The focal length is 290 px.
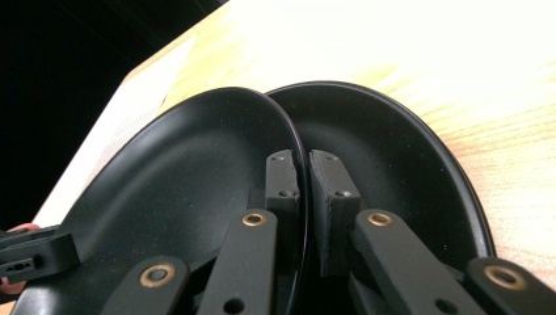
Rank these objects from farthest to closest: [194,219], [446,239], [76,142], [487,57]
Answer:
[76,142] > [194,219] > [487,57] > [446,239]

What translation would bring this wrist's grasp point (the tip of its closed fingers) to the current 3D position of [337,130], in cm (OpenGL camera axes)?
(2.4, 2.1, -4.2)

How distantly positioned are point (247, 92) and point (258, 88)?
0.111m

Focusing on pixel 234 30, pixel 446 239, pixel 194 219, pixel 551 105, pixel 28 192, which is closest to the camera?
pixel 446 239

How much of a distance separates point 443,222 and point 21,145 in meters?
1.381

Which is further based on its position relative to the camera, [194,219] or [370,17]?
[370,17]

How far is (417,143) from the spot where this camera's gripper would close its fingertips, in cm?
5.2

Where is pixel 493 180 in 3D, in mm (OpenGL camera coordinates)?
(93, -10, -122)

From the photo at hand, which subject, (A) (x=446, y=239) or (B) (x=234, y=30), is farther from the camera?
(B) (x=234, y=30)

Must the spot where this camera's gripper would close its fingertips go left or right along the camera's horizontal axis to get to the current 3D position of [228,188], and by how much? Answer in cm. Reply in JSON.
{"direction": "left", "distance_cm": 4.0}

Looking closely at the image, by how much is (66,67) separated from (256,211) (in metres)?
1.464

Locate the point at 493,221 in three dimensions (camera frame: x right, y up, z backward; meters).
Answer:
(0.087, -0.026, -0.114)

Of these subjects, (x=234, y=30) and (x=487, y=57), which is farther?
(x=234, y=30)

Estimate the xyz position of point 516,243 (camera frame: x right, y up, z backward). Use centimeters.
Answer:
(9.0, -3.2, -10.6)

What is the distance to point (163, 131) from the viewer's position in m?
0.221

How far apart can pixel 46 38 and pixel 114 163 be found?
51.10 inches

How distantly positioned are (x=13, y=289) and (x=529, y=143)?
0.305m

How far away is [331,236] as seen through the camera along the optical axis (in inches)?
3.06

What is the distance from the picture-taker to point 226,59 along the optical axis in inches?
14.84

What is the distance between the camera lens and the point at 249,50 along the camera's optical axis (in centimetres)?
34.6

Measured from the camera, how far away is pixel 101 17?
1291 mm

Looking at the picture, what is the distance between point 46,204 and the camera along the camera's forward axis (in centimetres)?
53.4

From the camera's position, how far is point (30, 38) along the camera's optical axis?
109.3 centimetres

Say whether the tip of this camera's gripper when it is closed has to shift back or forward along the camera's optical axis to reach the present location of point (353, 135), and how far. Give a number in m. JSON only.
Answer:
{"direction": "forward", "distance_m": 0.030}

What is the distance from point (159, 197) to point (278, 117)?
0.413 ft

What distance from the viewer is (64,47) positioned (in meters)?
1.183

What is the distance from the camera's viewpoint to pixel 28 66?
3.539 feet
